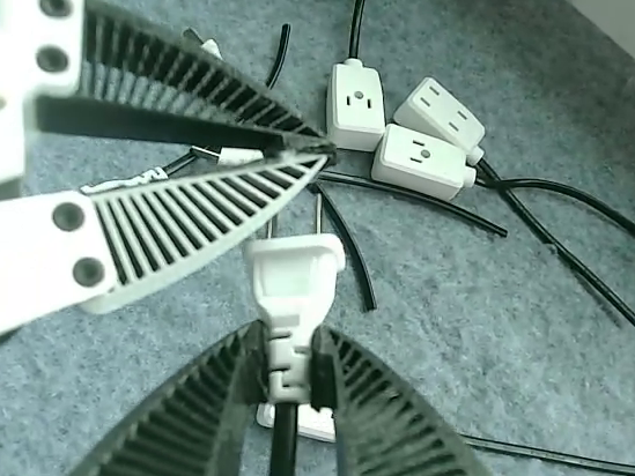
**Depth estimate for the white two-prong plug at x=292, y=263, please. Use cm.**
Depth: 11.9 centimetres.

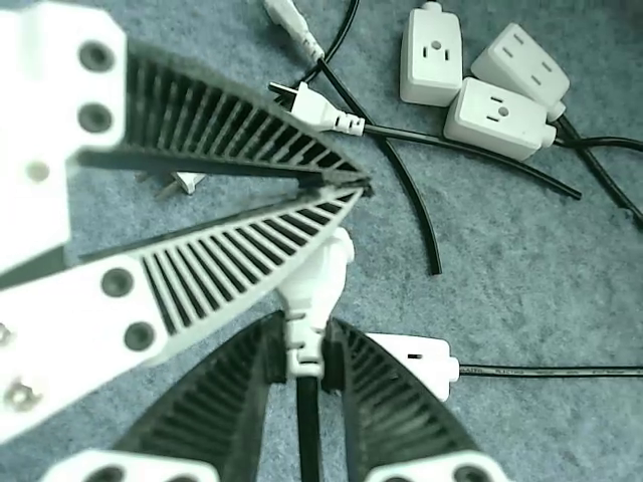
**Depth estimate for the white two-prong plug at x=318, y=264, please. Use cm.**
Depth: 11.9 centimetres.

